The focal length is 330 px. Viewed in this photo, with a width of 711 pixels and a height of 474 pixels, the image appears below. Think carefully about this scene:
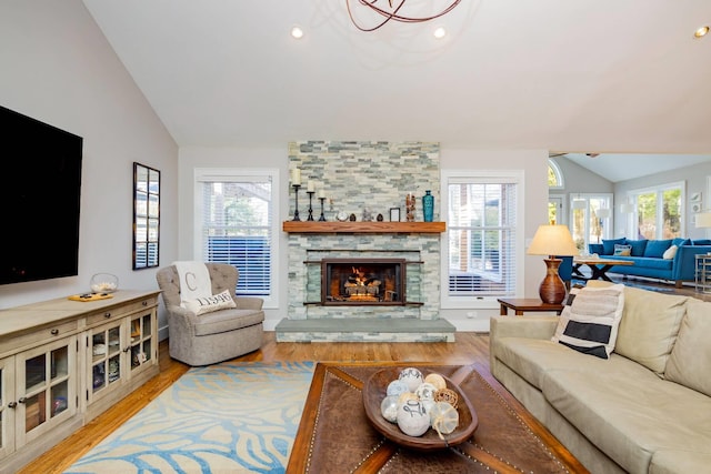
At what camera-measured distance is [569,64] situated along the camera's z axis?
10.9 feet

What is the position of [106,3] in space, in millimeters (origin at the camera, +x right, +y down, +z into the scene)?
(-2144, -2005, 2814)

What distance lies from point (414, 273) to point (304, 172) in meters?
1.95

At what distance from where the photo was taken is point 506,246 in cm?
454

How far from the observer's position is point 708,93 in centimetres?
367

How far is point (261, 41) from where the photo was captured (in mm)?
3123

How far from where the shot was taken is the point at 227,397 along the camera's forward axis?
2523 millimetres

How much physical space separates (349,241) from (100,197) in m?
2.62

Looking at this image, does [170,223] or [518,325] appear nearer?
[518,325]

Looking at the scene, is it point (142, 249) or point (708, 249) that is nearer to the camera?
point (142, 249)

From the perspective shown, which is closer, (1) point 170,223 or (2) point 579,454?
(2) point 579,454

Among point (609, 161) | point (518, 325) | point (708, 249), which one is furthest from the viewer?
point (609, 161)

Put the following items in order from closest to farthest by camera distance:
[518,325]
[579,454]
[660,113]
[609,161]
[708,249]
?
[579,454], [518,325], [660,113], [708,249], [609,161]

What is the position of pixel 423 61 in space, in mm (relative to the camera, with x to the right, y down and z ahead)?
(691, -1776, 3312)

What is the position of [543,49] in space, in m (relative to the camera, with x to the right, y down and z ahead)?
(1.83, -1.82, 3.18)

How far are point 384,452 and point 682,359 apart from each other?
70.5 inches

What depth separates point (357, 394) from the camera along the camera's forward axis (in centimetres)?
175

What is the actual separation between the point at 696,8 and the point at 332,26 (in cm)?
320

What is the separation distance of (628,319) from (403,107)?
9.53 feet

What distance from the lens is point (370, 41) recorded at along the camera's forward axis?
124 inches

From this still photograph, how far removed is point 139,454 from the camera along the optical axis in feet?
6.12

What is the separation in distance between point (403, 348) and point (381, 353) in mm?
317

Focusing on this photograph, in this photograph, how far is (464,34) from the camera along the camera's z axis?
3070mm
